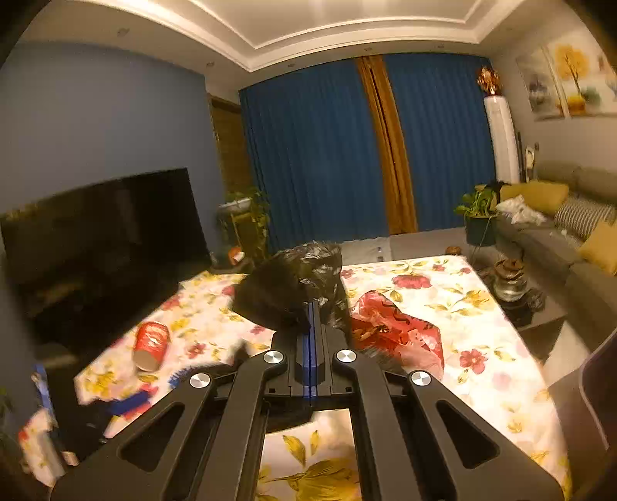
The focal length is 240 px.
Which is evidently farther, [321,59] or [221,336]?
[321,59]

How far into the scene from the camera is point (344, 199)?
2929 millimetres

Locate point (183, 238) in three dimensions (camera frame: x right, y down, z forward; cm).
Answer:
(-86.9, -9.9, 152.9)

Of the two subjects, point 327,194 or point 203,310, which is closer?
point 203,310

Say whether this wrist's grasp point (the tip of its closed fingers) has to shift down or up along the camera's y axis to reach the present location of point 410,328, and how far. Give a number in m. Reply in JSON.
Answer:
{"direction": "down", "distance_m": 0.044}

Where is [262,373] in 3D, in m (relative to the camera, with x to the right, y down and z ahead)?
(-0.015, 0.041, 0.073)

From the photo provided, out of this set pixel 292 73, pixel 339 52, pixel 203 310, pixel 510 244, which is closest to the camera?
pixel 203 310

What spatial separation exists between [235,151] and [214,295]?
8.634 feet

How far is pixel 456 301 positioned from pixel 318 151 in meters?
2.813

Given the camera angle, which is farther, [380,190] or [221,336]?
[380,190]

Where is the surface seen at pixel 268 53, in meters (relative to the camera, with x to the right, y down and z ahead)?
(-0.460, -2.394, 2.099)

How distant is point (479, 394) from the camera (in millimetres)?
172

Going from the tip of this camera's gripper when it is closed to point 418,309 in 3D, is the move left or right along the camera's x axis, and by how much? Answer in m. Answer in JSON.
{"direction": "right", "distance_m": 0.183}

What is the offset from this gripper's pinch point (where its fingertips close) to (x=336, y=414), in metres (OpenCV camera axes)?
(0.030, 0.138, 0.083)

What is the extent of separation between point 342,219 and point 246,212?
135.8 cm

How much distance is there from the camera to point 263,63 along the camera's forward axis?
2.166m

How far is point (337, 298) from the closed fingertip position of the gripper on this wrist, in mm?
20

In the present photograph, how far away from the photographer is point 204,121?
2.030 m

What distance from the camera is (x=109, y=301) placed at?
2.980ft

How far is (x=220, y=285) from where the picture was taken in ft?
2.083

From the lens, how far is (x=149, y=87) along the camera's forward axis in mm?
1247

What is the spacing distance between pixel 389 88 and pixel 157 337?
3205mm

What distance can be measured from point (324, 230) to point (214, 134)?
1.809 metres

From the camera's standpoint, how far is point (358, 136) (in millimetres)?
2634

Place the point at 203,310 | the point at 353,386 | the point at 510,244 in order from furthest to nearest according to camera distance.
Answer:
the point at 510,244, the point at 203,310, the point at 353,386

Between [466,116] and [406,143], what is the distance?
0.975m

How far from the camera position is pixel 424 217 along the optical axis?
272.8 centimetres
